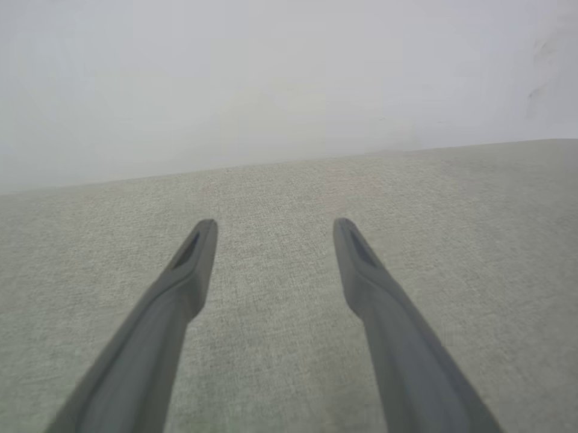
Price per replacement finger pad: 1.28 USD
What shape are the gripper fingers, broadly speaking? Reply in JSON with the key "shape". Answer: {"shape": "long and tapered with rounded tips"}
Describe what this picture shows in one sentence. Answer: Two gripper fingers reach over a bare, speckled surface with a pale, plain area behind it.
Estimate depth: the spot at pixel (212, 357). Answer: 5.5 inches
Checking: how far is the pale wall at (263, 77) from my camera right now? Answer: 17.7 inches
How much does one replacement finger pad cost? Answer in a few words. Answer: 1.28 USD
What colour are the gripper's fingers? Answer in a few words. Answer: Dark grey
